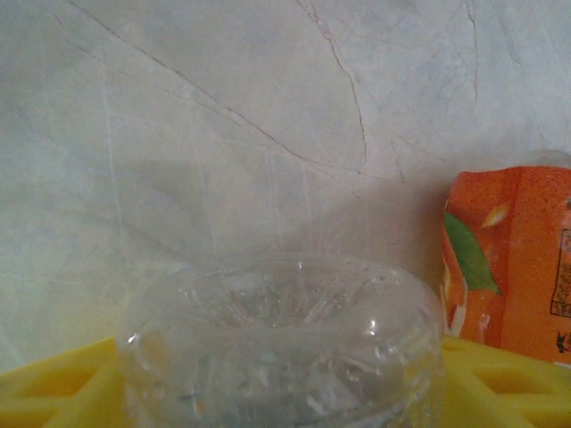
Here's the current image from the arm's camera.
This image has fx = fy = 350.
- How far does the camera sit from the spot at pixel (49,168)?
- 3.5 inches
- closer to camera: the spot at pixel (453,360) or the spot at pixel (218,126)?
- the spot at pixel (453,360)
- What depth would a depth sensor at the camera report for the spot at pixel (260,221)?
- 4.2 inches
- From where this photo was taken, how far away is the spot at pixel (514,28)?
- 5.4 inches
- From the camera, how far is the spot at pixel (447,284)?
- 4.4 inches
